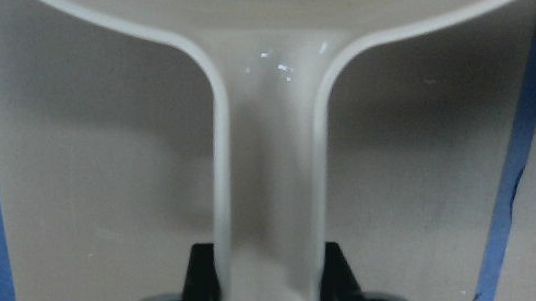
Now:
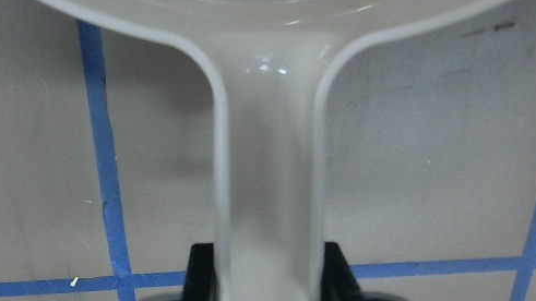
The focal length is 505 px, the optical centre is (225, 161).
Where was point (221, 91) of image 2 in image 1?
moved
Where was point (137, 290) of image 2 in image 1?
out of view
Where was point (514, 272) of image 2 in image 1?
out of view
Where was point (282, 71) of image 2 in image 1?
moved
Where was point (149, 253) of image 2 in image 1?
out of view
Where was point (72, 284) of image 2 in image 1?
out of view
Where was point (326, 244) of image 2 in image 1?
on the gripper
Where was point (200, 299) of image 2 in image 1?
on the gripper
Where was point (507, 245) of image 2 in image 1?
out of view
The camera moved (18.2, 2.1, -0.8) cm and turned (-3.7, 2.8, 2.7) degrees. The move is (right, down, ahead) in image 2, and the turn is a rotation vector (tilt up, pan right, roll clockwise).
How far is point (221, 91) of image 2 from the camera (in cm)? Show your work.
In image 1: it moved, so can't triangulate
Estimated depth ~ 14.5 cm
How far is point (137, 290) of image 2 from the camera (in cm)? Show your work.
In image 1: out of view, so can't triangulate
Estimated depth ~ 27.5 cm
